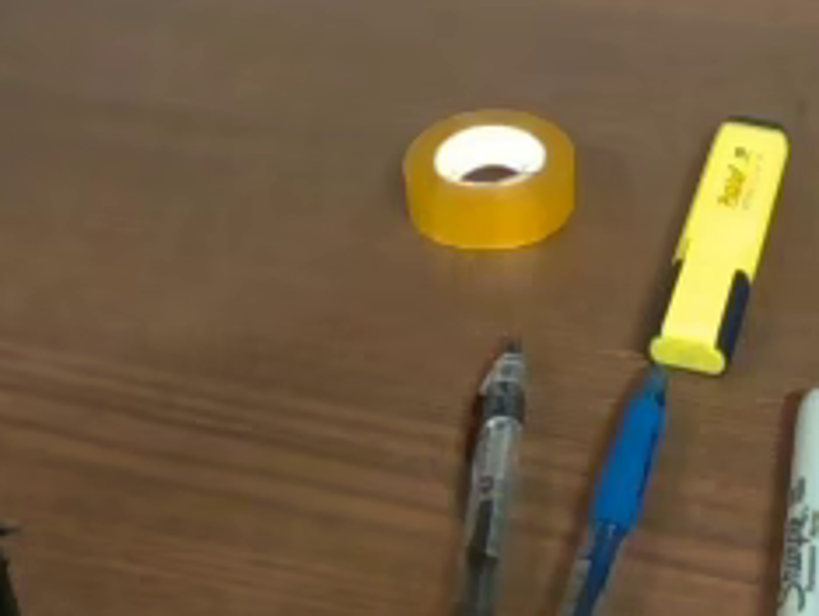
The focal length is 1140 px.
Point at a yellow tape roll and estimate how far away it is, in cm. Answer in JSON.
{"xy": [491, 155], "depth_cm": 38.3}
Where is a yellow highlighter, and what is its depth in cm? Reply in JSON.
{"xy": [733, 208], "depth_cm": 36.5}
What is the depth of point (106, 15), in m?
0.487
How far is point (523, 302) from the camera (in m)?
0.347
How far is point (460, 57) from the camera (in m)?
0.463
